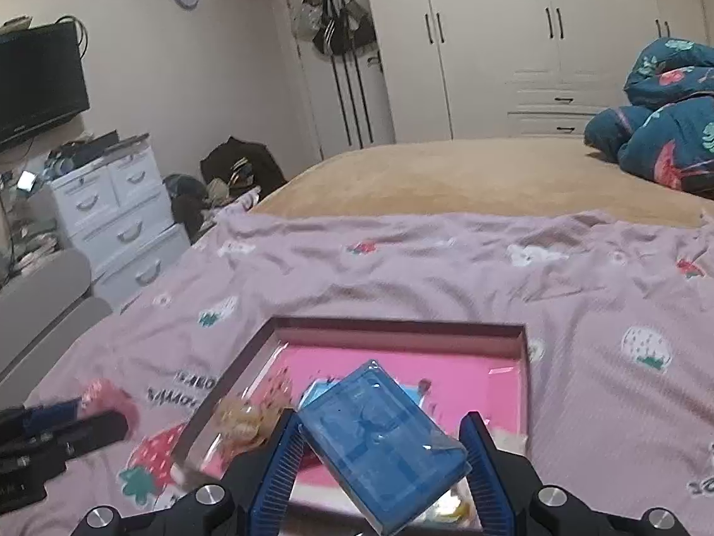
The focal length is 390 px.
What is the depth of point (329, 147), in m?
3.270
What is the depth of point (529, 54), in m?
1.927
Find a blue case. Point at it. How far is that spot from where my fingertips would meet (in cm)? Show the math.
Where the fingertips would meet: at (383, 431), depth ≈ 12.9 cm
Blue case: at (383, 449), depth ≈ 9.9 cm
Ahead = object depth - fingertip depth = 9.9 - 12.9 = -3.0 cm
Right of the fingertips ≈ 0.0 cm
Down from the fingertips ≈ -0.4 cm
Distance = sqrt(ahead^2 + right^2 + down^2) = sqrt((-3.0)^2 + 0.0^2 + (-0.4)^2) = 3.0 cm
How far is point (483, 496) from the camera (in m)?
0.091
